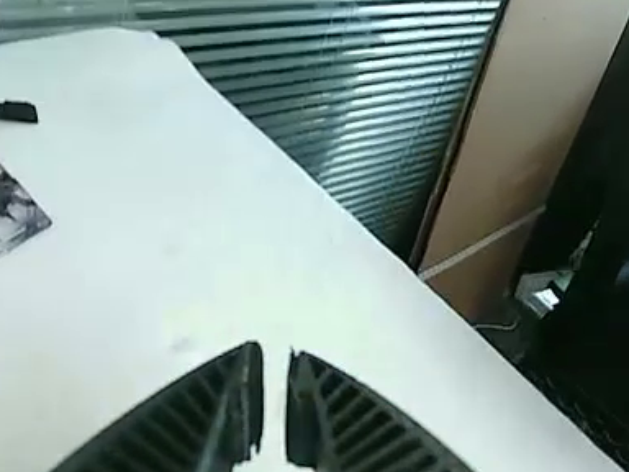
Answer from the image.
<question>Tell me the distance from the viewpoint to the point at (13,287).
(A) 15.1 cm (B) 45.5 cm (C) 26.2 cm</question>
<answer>B</answer>
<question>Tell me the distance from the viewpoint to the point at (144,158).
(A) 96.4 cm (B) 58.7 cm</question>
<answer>B</answer>
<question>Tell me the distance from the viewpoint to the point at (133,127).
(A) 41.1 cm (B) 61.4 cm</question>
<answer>B</answer>
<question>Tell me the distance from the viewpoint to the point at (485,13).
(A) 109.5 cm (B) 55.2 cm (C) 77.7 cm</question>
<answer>A</answer>
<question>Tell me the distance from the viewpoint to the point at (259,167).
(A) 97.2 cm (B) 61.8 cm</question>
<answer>B</answer>
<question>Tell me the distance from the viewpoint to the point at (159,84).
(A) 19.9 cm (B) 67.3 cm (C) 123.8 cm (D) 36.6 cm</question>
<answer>B</answer>
